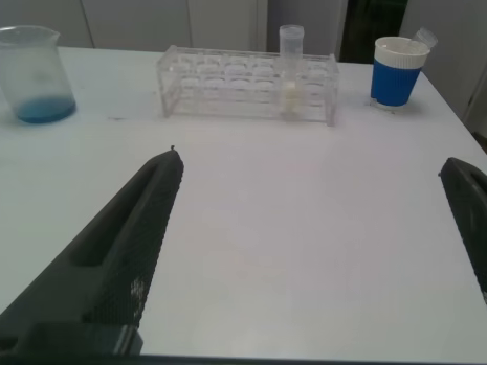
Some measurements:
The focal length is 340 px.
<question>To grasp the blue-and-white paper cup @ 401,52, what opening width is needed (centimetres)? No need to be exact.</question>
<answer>approximately 7 centimetres</answer>
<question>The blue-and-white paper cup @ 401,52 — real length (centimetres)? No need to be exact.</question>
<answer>approximately 10 centimetres</answer>
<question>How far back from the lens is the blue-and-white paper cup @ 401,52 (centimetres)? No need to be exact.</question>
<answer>approximately 50 centimetres</answer>
